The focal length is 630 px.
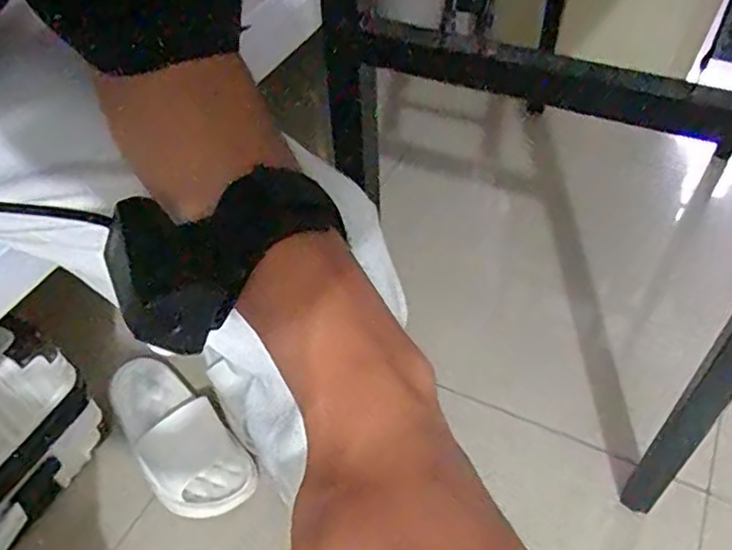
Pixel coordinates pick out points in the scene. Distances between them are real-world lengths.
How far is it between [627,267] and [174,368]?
108.4cm

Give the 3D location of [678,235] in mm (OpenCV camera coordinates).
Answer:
(653, -82, 1330)

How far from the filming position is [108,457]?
0.799 meters

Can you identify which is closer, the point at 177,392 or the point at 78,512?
the point at 78,512

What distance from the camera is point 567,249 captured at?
1.077 meters

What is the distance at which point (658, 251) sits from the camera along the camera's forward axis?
139.3 cm

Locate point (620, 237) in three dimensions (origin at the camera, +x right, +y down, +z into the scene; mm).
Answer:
(581, -86, 1452)

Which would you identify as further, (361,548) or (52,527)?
(52,527)

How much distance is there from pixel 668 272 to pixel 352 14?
118.1 centimetres

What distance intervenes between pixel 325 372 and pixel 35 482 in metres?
0.652

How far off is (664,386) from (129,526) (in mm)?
1310

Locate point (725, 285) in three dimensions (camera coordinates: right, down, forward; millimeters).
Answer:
(743, 21, 1314)

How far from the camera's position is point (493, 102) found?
1291mm

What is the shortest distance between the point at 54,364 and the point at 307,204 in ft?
1.831

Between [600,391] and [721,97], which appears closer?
[721,97]

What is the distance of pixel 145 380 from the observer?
852 mm

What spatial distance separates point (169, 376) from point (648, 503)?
0.620 meters

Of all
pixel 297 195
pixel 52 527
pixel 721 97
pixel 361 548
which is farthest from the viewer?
pixel 52 527

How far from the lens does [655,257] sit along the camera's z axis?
55.74 inches

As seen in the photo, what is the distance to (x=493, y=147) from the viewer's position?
124.3 centimetres

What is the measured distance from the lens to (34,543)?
2.397ft

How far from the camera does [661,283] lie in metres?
1.457

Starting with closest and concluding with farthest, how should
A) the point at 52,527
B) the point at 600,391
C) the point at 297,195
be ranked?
1. the point at 297,195
2. the point at 52,527
3. the point at 600,391
